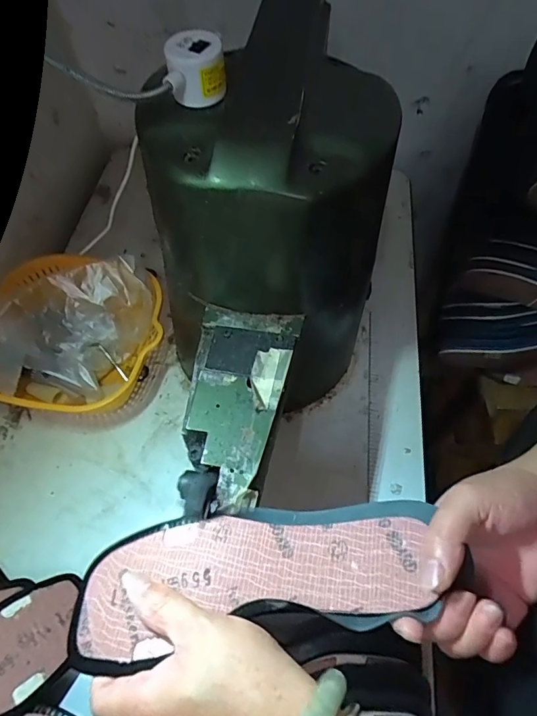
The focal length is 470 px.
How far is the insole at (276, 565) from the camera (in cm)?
29.5
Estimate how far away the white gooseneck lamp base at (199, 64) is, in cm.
31.4
